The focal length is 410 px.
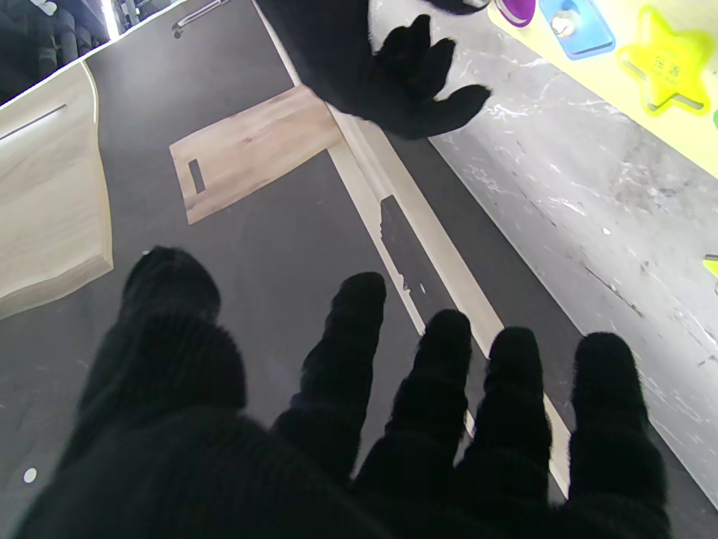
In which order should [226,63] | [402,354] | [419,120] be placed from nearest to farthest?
[419,120]
[402,354]
[226,63]

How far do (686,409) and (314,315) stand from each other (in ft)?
1.35

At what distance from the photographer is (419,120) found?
24.6cm

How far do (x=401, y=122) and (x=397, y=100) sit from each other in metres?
0.01

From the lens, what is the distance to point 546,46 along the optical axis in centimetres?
23.0

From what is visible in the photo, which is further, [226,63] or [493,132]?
[226,63]

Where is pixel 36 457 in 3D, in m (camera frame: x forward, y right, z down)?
(0.566, -0.449, 0.261)

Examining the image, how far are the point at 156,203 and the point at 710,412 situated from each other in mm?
778

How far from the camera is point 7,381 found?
62.9 cm

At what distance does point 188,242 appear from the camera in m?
0.68

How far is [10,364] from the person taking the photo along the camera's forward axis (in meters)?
0.64

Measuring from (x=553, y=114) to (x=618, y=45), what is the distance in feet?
0.24

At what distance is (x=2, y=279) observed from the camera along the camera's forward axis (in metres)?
0.72

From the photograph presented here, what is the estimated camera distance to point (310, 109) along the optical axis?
737 millimetres

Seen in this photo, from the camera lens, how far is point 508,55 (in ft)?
0.87

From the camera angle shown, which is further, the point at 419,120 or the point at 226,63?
the point at 226,63

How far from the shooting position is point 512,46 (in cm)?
25.8

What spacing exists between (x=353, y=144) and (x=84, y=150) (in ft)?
1.84

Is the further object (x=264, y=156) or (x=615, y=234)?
(x=264, y=156)

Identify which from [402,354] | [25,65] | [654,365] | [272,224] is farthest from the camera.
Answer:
[25,65]

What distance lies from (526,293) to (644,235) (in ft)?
0.82

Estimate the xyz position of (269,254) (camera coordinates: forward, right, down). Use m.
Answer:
(0.633, -0.138, -0.025)

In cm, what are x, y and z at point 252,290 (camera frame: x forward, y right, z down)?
(61.4, -16.0, 3.1)
